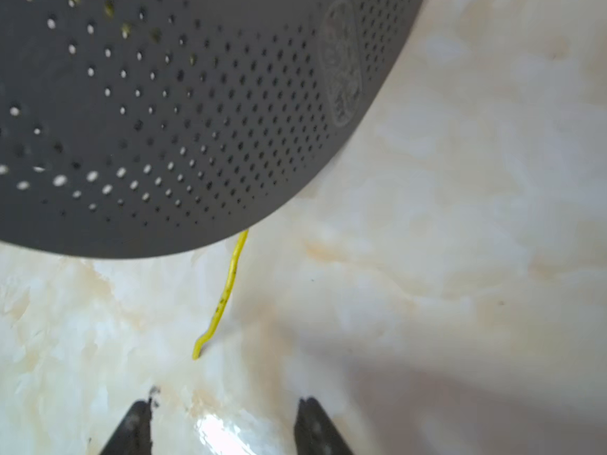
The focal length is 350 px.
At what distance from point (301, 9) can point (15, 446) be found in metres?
0.234

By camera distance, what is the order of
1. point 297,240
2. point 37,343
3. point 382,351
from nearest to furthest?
point 382,351 → point 297,240 → point 37,343

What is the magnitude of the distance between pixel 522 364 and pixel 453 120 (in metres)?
0.074

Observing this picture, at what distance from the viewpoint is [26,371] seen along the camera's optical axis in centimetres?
17.5

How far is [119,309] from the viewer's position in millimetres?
165

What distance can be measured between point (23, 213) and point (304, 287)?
9.9 cm

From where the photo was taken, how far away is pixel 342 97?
4.79 inches

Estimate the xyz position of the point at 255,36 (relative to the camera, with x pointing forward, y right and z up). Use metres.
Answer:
(0.081, -0.012, 0.042)

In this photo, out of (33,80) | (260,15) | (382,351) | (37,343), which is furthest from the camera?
(37,343)

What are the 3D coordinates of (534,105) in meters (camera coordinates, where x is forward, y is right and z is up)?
(0.131, 0.070, 0.036)

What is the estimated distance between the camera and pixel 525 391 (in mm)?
110

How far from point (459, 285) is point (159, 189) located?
0.094 meters

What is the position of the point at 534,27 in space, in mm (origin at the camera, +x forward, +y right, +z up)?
(138, 74, 63)

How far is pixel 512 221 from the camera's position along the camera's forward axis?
4.84 inches

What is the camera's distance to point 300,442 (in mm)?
93

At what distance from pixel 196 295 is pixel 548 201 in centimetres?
12.5

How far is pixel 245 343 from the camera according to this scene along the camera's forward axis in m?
0.138

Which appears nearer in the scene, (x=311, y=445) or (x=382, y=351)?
(x=311, y=445)

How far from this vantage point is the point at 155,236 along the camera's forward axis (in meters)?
0.081

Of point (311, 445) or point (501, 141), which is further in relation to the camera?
point (501, 141)

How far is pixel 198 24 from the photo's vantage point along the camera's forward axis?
69 millimetres

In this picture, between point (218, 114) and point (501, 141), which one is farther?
point (501, 141)

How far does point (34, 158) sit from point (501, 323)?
0.124 m
